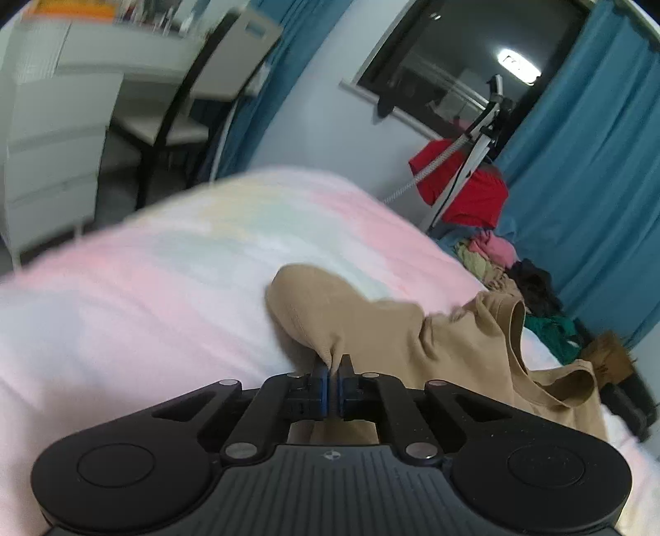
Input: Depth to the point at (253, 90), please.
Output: The estimated depth of the point at (253, 90) from the camera is 1263 millimetres.
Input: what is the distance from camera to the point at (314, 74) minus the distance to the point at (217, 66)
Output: How much farther the point at (314, 74) is than the point at (217, 66) from the camera: 541 millimetres.
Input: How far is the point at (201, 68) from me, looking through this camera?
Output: The distance from the camera to the point at (201, 68) is 740 millimetres.
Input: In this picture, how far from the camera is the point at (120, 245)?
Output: The range from the camera to the point at (120, 245) is 164 millimetres.
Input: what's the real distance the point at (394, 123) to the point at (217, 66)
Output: Measured in 3D, the distance from the point at (394, 123) to the point at (217, 66) is 886 millimetres.
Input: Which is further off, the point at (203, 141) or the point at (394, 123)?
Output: Between the point at (203, 141) and the point at (394, 123), the one lying at greater depth is the point at (394, 123).
